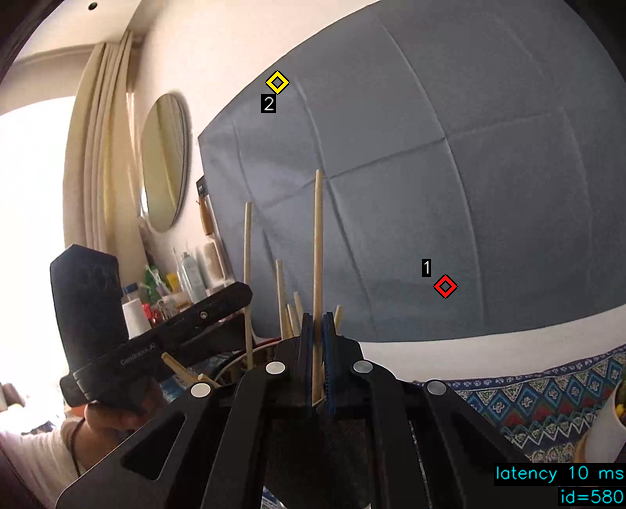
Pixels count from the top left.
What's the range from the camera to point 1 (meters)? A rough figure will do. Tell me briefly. 0.32 m or so.
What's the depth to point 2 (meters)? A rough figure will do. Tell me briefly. 0.39 m from the camera.
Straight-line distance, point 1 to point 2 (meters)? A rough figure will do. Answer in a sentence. I get 0.50 m.
